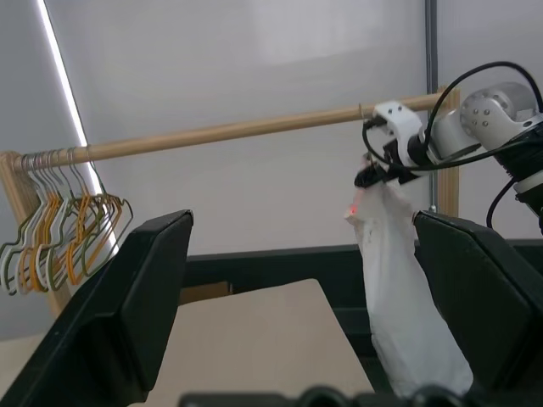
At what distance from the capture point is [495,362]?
7.0 centimetres

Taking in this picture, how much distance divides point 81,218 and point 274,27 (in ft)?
2.466

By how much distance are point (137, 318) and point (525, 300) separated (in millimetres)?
74

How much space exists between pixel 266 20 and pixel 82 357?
1.079m

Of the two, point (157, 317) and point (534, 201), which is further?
point (534, 201)

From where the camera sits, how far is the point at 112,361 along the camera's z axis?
2.55 inches

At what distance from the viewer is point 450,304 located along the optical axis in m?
0.087

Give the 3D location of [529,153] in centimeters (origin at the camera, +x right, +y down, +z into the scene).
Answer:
(25.1, -5.1, 32.2)

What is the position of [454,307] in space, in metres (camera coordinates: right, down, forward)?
(0.047, 0.026, 0.085)

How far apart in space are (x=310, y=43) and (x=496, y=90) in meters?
0.733

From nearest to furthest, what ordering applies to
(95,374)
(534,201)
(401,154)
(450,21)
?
(95,374), (534,201), (401,154), (450,21)

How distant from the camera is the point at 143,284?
0.225ft

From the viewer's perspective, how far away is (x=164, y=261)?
8.0 centimetres

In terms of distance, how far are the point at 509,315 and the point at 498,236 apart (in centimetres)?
2.0

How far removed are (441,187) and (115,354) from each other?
0.695 metres

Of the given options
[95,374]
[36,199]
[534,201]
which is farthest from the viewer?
[36,199]

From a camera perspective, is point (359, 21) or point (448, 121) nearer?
point (448, 121)

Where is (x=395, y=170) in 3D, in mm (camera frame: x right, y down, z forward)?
(174, -49, 467)

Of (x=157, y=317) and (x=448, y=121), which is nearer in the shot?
(x=157, y=317)

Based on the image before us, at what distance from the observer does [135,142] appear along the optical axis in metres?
0.636

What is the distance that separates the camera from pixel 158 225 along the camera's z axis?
0.279 ft

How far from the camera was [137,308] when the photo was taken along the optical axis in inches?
2.60

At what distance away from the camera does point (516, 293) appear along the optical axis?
2.52 inches
